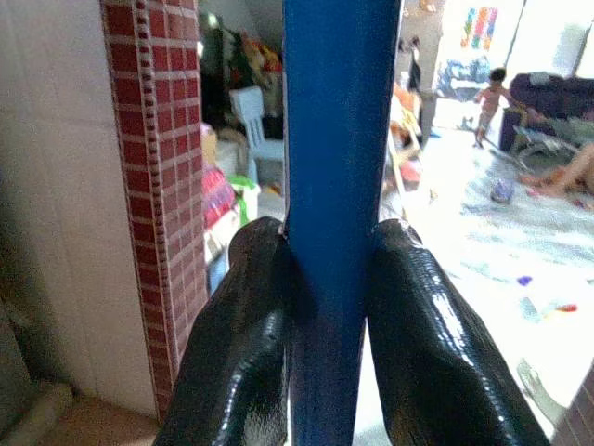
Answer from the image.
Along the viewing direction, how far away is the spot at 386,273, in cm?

7.9 cm

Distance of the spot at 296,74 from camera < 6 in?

yes

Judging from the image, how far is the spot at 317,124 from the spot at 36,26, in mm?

730 mm

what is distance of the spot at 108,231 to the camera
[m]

0.737 m

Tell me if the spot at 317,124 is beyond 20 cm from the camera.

no

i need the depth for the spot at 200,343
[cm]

6.2 cm

